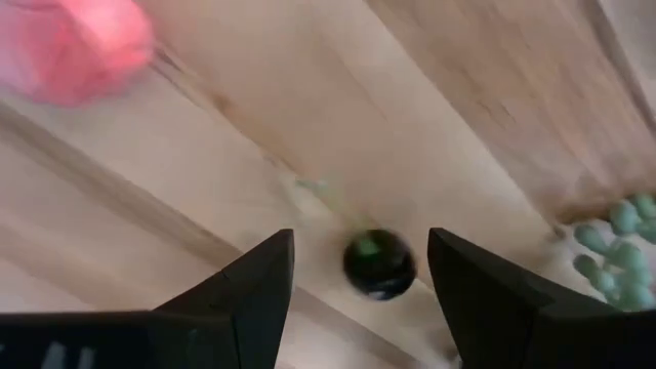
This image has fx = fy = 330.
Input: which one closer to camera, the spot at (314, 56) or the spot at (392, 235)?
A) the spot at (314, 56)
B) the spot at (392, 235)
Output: A
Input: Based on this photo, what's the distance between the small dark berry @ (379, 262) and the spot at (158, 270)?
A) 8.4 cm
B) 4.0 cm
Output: A
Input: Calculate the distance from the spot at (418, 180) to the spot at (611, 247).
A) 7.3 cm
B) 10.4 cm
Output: A
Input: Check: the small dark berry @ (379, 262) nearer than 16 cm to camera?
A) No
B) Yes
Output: B
